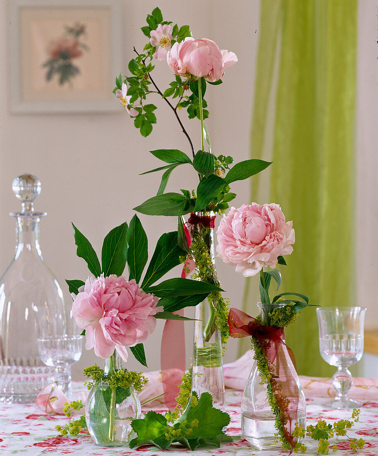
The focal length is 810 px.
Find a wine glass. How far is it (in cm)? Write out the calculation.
Pixel: (341, 348)
Edge pixels: (340, 306), (343, 408)
Span in pixels = √((343 − 340)² + (408 − 306)²) = 102 px
True span ≈ 15.9 cm
Depth = focal length × true span ÷ span in pixels = 810 × 15.9 ÷ 102 = 126.3 cm
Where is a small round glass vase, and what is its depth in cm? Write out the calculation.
Pixel: (260, 404)
Edge pixels: (263, 449), (281, 304)
Span in pixels = √((281 − 263)² + (449 − 304)²) = 146 px
True span ≈ 18.1 cm
Depth = focal length × true span ÷ span in pixels = 810 × 18.1 ÷ 146 = 100.4 cm
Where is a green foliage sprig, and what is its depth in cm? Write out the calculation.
Pixel: (184, 427)
Edge pixels: (131, 440), (229, 419)
Span in pixels = √((229 − 131)² + (440 − 419)²) = 100 px
True span ≈ 12.6 cm
Depth = focal length × true span ÷ span in pixels = 810 × 12.6 ÷ 100 = 102.1 cm
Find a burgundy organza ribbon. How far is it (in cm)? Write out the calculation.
Pixel: (274, 358)
Edge pixels: (233, 307), (292, 449)
Span in pixels = √((292 − 233)² + (449 − 307)²) = 154 px
True span ≈ 19.2 cm
Depth = focal length × true span ÷ span in pixels = 810 × 19.2 ÷ 154 = 101.0 cm
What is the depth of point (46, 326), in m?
1.397
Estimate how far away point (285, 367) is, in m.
1.012
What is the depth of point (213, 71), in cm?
106.5
